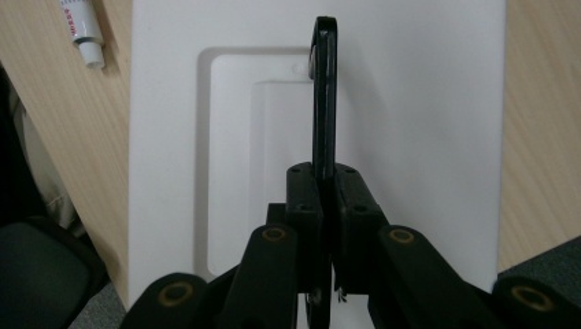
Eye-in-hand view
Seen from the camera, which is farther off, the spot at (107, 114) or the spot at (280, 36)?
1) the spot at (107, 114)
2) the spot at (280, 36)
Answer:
1
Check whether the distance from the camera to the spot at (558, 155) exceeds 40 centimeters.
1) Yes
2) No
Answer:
2
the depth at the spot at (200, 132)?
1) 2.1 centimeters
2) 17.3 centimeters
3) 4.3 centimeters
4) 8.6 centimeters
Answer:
2
